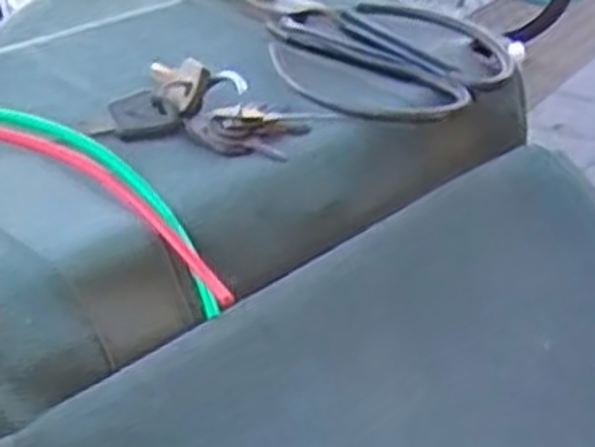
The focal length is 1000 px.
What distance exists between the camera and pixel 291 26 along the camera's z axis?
0.482 meters

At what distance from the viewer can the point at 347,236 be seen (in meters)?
0.409

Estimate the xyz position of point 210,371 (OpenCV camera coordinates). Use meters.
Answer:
(-0.030, 0.051, 0.341)

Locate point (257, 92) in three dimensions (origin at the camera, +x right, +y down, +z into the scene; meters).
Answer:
(-0.017, -0.057, 0.437)

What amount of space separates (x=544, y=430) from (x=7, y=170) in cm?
25.0

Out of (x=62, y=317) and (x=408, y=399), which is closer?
(x=62, y=317)

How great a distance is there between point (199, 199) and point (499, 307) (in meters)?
0.154

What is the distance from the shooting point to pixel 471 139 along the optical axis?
0.469 metres

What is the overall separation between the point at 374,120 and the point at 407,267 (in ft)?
0.208

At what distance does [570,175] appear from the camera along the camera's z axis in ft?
1.606

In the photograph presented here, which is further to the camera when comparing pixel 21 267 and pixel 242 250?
pixel 242 250

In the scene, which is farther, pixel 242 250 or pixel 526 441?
pixel 526 441

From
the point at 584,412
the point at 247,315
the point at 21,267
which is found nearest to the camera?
the point at 21,267

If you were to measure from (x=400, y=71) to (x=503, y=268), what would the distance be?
101 mm

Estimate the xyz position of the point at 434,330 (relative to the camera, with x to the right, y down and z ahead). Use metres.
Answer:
(0.058, 0.045, 0.421)

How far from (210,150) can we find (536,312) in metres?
0.170

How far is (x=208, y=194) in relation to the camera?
370 mm

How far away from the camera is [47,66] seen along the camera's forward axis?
1.456ft

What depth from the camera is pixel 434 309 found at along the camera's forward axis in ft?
1.394

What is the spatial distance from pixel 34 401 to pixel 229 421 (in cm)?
6.7

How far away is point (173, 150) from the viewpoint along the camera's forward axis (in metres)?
0.392

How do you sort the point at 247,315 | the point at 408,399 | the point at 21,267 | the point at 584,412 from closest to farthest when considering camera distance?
the point at 21,267 < the point at 247,315 < the point at 408,399 < the point at 584,412

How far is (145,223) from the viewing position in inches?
13.51
